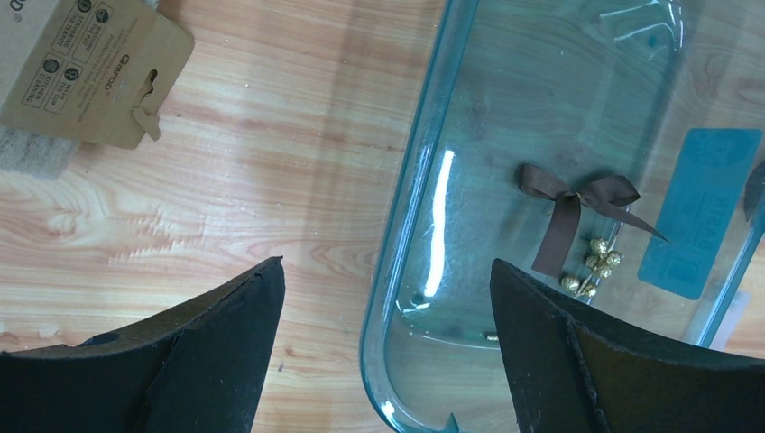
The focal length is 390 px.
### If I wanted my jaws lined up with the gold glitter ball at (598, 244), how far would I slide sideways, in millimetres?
About 173 millimetres to the right.

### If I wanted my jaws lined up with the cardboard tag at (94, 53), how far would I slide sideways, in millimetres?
About 133 millimetres to the left.

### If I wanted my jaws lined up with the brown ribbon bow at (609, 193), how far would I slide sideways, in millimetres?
About 173 millimetres to the right.

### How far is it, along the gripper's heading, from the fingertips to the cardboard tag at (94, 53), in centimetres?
8.8 centimetres.

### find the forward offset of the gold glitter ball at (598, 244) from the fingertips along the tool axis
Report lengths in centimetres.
The gold glitter ball at (598, 244): 10.6 centimetres.

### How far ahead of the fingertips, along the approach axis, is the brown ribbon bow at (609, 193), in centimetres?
About 12.7 centimetres.

